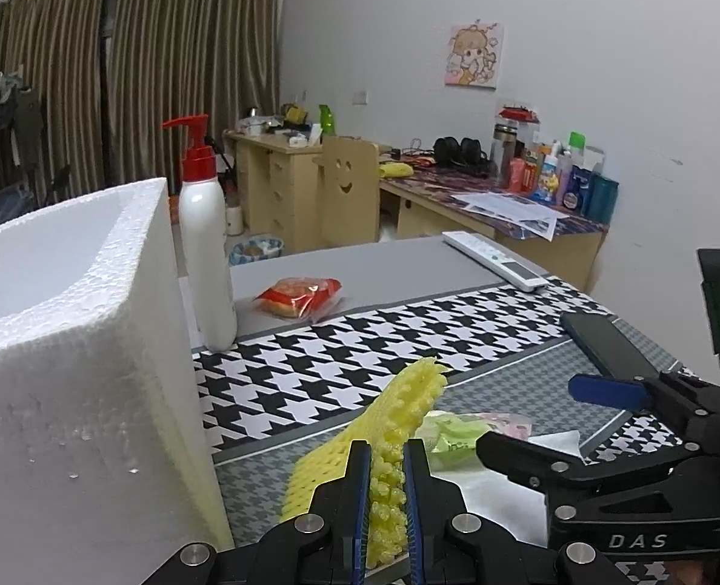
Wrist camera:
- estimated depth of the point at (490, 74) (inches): 49.0
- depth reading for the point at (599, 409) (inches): 10.6
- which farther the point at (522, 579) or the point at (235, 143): point at (235, 143)
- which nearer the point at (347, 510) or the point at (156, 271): point at (347, 510)
